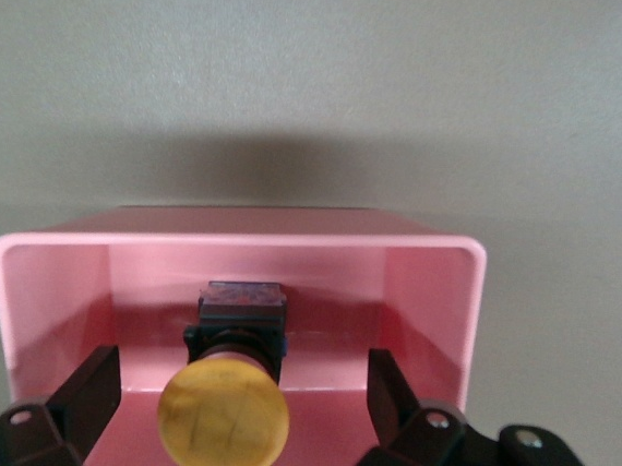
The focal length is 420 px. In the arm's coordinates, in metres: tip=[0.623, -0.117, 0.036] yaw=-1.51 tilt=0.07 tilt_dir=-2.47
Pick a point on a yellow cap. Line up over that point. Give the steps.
Yellow cap: pixel (223, 408)
Going straight down, the gripper lands at: (247, 359)
Gap right in the image ≈ -0.006 m
Gap up in the image ≈ 0.009 m (measured parallel to the ground, though from here the point appears below the landing spot)
Image right, in the arm's axes = (cos(yaw), sin(yaw)) = (cos(-1.51), sin(-1.51)) = (0.061, -0.998)
Image up, in the arm's axes = (-sin(yaw), cos(yaw)) = (0.998, 0.061)
Move = gap right · image right + gap up · image up = -0.006 · (0.061, -0.998) + 0.009 · (0.998, 0.061) = (0.009, 0.007) m
Goal = tip + move = (0.623, -0.117) + (0.009, 0.007) = (0.632, -0.110) m
Length of the move = √(0.009² + 0.007²) = 0.011 m
Lined up already (within 0.02 m)? 0.011 < 0.02, so yes
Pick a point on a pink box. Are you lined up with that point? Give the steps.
Pink box: pixel (373, 279)
Going straight down, the gripper lands at: (247, 359)
Gap right in the image ≈ 0.060 m
Gap up in the image ≈ 0.017 m
Image right, in the arm's axes = (cos(yaw), sin(yaw)) = (cos(-1.51), sin(-1.51)) = (0.061, -0.998)
Image up, in the arm's axes = (-sin(yaw), cos(yaw)) = (0.998, 0.061)
Move = gap right · image right + gap up · image up = 0.060 · (0.061, -0.998) + 0.017 · (0.998, 0.061) = (0.021, -0.059) m
Goal = tip + move = (0.623, -0.117) + (0.021, -0.059) = (0.644, -0.176) m
Length of the move = √(0.021² + (-0.059)²) = 0.063 m
Lined up (within 0.02 m)? 0.063 ≥ 0.02, so no
